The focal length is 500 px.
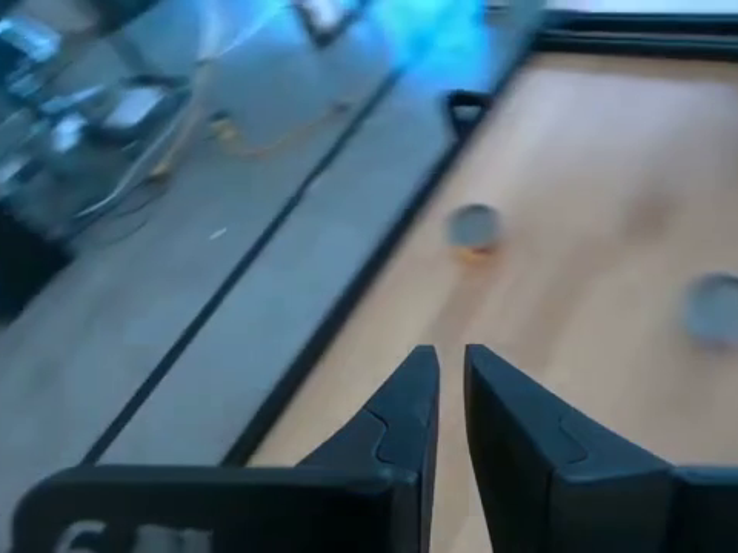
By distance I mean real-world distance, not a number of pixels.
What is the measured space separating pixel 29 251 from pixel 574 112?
2719mm

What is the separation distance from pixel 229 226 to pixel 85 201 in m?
1.16

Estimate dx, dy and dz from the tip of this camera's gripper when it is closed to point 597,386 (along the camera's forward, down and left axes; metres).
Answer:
(0.351, 0.085, -0.201)

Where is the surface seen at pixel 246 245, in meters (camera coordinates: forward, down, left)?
(2.201, -0.136, 0.526)

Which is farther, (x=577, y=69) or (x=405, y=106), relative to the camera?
(x=405, y=106)

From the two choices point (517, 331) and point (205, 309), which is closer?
point (517, 331)

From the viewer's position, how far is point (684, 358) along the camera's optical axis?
44.1 centimetres

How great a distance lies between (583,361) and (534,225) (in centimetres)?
18.6

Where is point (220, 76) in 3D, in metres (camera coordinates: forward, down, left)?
(3.179, -1.258, 0.924)

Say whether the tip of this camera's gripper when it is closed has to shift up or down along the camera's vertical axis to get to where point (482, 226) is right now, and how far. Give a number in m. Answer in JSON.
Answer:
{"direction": "up", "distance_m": 0.079}

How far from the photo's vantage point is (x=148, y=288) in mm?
2300

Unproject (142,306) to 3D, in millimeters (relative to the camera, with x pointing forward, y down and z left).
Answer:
(2234, 132, 989)

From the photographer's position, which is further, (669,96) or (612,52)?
(612,52)

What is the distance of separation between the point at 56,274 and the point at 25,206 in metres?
0.53

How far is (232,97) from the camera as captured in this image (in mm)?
2995

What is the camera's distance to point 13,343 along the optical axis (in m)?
2.46

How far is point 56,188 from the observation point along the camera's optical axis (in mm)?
2992

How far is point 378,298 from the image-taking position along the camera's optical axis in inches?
24.45

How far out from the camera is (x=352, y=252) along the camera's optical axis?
1926 millimetres

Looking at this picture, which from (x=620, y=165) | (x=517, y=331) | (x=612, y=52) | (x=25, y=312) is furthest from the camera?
(x=25, y=312)

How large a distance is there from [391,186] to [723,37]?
1.48 meters

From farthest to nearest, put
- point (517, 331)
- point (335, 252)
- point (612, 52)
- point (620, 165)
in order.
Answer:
point (335, 252)
point (612, 52)
point (620, 165)
point (517, 331)

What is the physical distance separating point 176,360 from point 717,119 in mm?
1883

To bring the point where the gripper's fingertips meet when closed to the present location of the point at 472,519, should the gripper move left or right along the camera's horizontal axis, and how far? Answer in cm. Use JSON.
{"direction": "right", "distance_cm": 7.7}

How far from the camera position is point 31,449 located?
1995 mm

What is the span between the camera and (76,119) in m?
2.99

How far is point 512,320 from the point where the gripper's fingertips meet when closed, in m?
0.45
